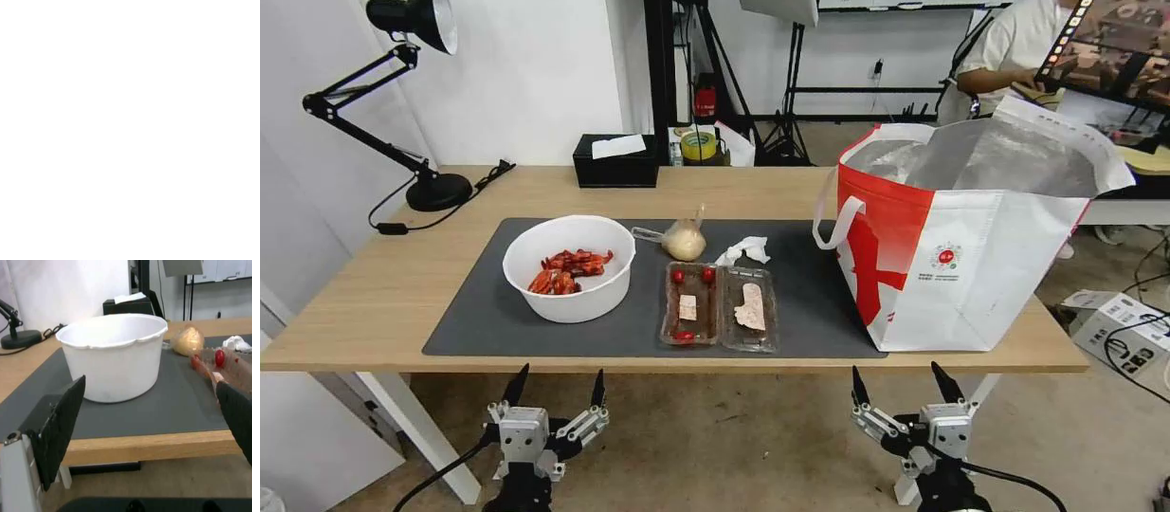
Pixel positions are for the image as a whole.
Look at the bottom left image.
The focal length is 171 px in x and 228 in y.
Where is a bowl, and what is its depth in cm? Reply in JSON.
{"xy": [114, 354], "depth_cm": 27.6}
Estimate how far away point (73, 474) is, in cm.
117.7
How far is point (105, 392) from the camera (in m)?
0.311
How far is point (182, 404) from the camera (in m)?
0.312
